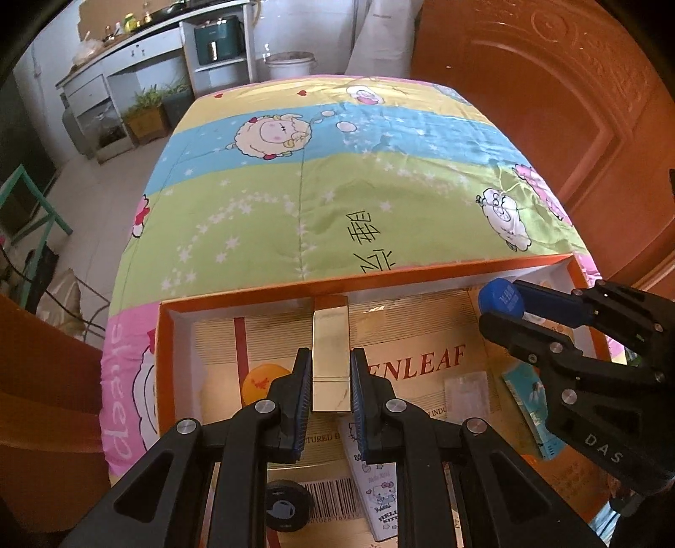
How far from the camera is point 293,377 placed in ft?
0.322

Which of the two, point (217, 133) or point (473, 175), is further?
point (217, 133)

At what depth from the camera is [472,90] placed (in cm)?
47.7

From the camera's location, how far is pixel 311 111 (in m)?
0.268

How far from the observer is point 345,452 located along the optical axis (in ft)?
0.359

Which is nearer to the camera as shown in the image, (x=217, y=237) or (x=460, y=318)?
(x=460, y=318)

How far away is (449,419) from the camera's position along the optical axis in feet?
0.392

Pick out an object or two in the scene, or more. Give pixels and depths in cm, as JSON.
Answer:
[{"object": "orange box", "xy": [253, 291], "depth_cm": 12.3}, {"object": "gold bar", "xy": [331, 337], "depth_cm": 12.2}]

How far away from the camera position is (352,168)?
0.704 ft

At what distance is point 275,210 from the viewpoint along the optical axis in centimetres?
19.0

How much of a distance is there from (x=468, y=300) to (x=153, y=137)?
177.7 centimetres

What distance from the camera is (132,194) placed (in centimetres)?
92.9

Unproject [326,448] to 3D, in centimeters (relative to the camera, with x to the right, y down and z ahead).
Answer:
(-0.4, 8.4, 11.8)

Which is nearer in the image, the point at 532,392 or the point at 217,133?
the point at 532,392

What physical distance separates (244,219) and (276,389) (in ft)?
0.453

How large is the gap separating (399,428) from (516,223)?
230 millimetres

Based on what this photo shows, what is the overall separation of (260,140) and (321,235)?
151 mm

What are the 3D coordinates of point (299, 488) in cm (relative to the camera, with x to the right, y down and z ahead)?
(-1.7, 10.1, 10.2)
